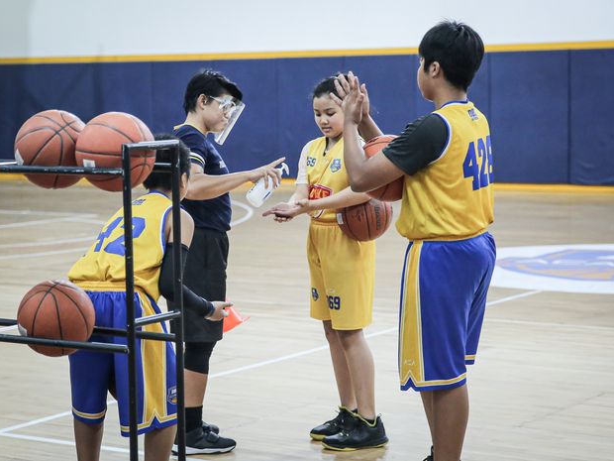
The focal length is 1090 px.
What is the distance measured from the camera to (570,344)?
7.10 metres

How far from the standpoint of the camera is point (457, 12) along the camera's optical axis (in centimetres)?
1843

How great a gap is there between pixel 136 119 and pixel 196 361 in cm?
155

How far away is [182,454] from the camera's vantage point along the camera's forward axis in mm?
3670

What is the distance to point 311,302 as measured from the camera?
17.1ft

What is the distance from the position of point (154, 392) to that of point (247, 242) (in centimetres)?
879

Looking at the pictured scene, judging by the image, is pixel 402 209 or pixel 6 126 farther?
pixel 6 126

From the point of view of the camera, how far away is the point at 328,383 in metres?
6.13

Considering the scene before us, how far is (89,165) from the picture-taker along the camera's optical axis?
3.56 meters

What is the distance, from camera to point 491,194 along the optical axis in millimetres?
4016

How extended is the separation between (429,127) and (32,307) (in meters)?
1.48

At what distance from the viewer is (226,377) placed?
6.33 m

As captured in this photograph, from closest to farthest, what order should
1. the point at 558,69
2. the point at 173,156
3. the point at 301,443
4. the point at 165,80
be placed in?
the point at 173,156
the point at 301,443
the point at 558,69
the point at 165,80

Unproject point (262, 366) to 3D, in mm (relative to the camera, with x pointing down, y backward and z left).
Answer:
(824, -6595, 268)

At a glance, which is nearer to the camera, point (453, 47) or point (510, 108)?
point (453, 47)

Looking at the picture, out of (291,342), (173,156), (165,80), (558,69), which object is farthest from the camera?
(165,80)

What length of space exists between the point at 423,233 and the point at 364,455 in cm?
139

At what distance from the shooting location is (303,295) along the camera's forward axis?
908cm

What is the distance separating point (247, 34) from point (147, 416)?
56.7 feet

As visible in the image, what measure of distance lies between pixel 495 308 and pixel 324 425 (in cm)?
363

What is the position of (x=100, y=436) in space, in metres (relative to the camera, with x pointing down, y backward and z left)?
(0.75, -3.97, 0.75)

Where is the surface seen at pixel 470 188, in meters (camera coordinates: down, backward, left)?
(-0.15, -3.84, -0.58)

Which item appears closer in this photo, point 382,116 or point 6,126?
point 382,116
